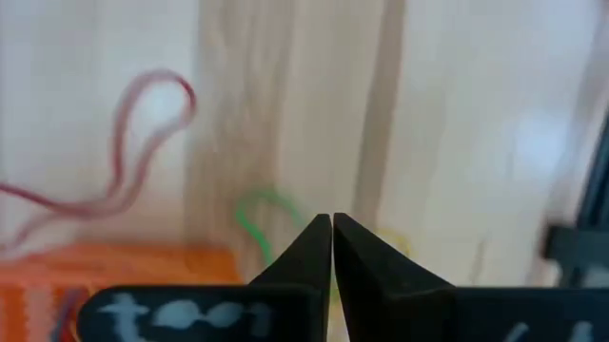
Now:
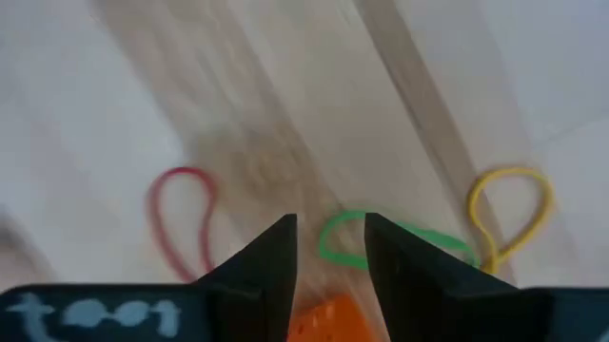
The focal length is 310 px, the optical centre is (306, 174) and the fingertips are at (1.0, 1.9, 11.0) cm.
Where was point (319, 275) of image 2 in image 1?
[223, 232]
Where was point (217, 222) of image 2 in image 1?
[173, 141]
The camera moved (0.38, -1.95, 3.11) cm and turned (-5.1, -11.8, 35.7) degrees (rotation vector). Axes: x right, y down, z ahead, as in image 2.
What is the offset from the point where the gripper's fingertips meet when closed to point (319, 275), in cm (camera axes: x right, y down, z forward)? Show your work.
Match in image 1: (223, 232)
Lens distortion: small
Corrected for the turn = (223, 232) rotated by (5.1, 11.8, -35.7) degrees = (325, 222)
Disparity in y = 222 − 275 = -53 px
Pixels from centre = 222 − 174 = 48 px
Depth = (focal length × move down − pixels from centre × move ahead) ÷ disparity = (310 × (-1.95) − 48 × 3.11) ÷ (-53) = (-604.5 − 149.28) ÷ (-53) = -753.78 ÷ (-53) = 14.2 cm
Right of the camera = (x − centre x) × depth ÷ focal length = (319 − 306) × 14.2 ÷ 310 = 0.6 cm
Down from the camera = (y − centre y) × depth ÷ focal length = (275 − 174) × 14.2 ÷ 310 = 4.6 cm
Offset = (right, down, depth) − fingertips = (0.6, 4.6, 14.2) − (1.0, 1.9, 11.0) = (-0.4, 2.7, 3.2) cm
Between the fingers? no
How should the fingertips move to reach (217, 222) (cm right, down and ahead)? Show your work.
Match in image 1: (173, 141)
Lens distortion: small
Corrected for the turn = (173, 141) rotated by (5.1, 11.8, -35.7) degrees = (237, 178)
Disparity in y = 178 − 222 = -44 px
Pixels from centre = 178 − 174 = 4 px
Depth = (focal length × move down − pixels from centre × move ahead) ÷ disparity = (310 × (-1.95) − 4 × 3.11) ÷ (-44) = (-604.5 − 12.44) ÷ (-44) = -616.94 ÷ (-44) = 14.0 cm
Right of the camera = (x − centre x) × depth ÷ focal length = (217 − 306) × 14.0 ÷ 310 = -4.0 cm
Down from the camera = (y − centre y) × depth ÷ focal length = (222 − 174) × 14.0 ÷ 310 = 2.2 cm
Offset = (right, down, depth) − fingertips = (-4.0, 2.2, 14.0) − (1.0, 1.9, 11.0) = (-5.0, 0.3, 3.0) cm
Between the fingers? no
